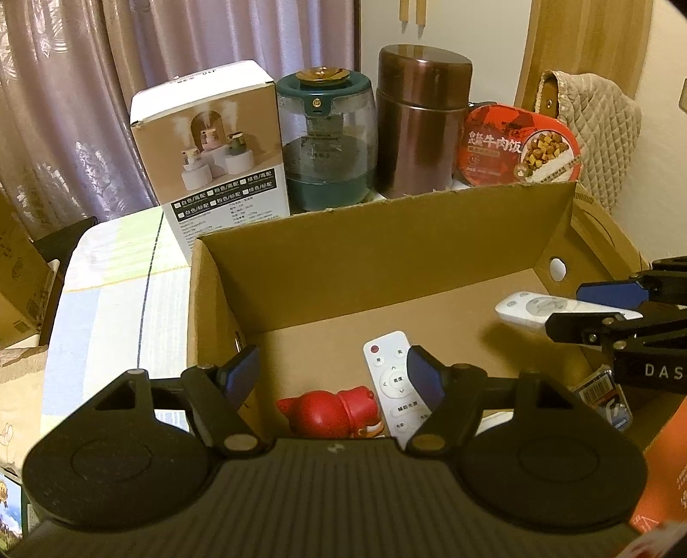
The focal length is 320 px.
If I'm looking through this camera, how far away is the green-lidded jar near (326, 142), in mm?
Looks like 307 mm.
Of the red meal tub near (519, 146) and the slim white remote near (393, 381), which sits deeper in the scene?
The red meal tub is more distant.
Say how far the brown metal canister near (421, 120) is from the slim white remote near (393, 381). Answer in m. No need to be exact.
Approximately 0.27 m.
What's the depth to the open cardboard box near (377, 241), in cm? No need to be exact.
Its depth is about 23 cm.
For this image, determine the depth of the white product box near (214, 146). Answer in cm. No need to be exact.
Around 25 cm.
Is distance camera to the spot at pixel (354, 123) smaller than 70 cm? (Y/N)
Y
